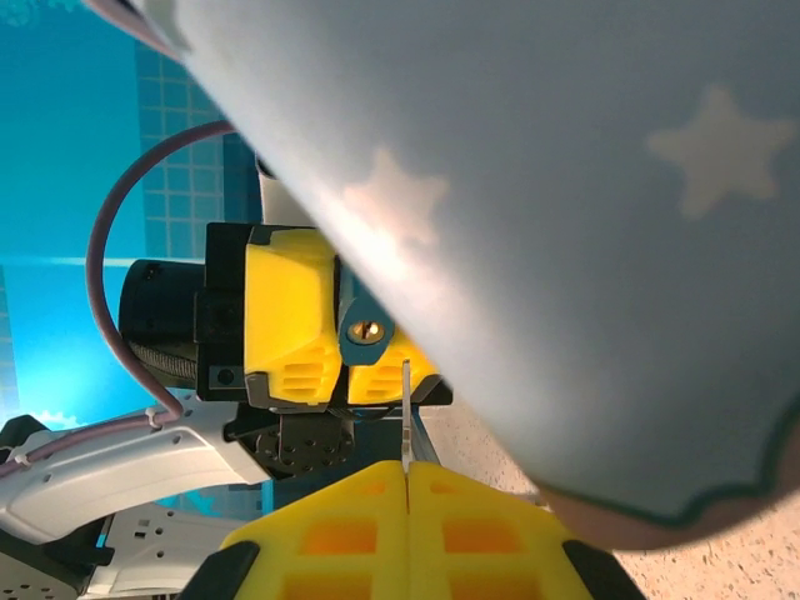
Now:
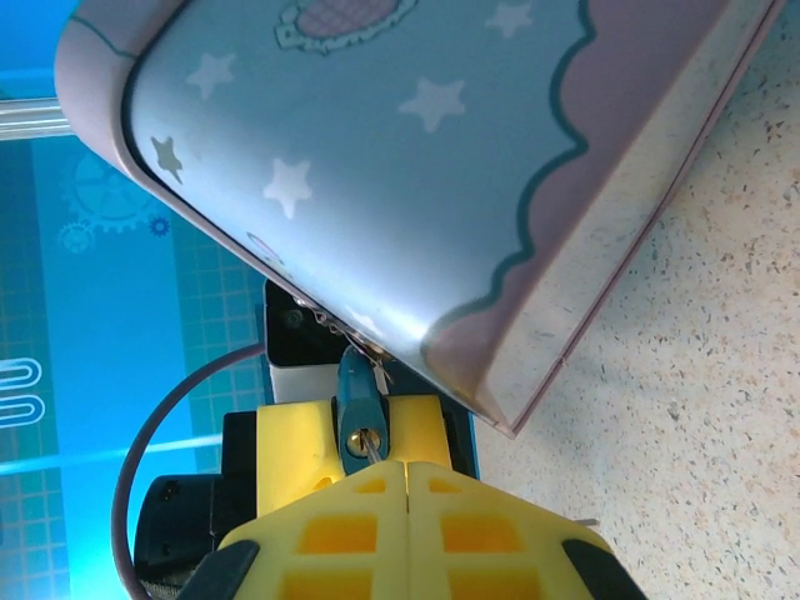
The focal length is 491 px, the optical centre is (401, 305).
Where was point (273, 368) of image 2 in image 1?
[262, 177]
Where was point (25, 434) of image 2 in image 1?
out of view
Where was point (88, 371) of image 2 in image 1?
[32, 170]
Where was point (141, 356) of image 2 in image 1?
[94, 164]
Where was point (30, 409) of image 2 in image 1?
out of view
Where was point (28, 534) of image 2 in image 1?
out of view
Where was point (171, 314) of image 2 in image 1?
[129, 123]
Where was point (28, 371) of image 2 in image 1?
out of view
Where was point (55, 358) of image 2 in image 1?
out of view
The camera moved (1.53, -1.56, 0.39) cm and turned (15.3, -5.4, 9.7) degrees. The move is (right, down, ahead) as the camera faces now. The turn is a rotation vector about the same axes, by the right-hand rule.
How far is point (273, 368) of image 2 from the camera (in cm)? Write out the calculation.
Match in image 1: (262, 177)
Lens distortion: small
Without the rotation = (262, 177) rotated by (-15.3, 5.4, -9.7) degrees = (306, 332)
Parallax in y = 332 − 368 = -36 px
Pixels from centre = 332 − 305 = 27 px
Depth = (focal length × move down − pixels from centre × move ahead) / parallax = (491 × (-1.56) − 27 × 0.39) / (-36) = (-765.96 − 10.53) / (-36) = -776.49 / (-36) = 21.6 cm
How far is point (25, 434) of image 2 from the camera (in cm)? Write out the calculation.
Match in image 1: out of view, so can't triangulate
Depth ≈ 69.5 cm
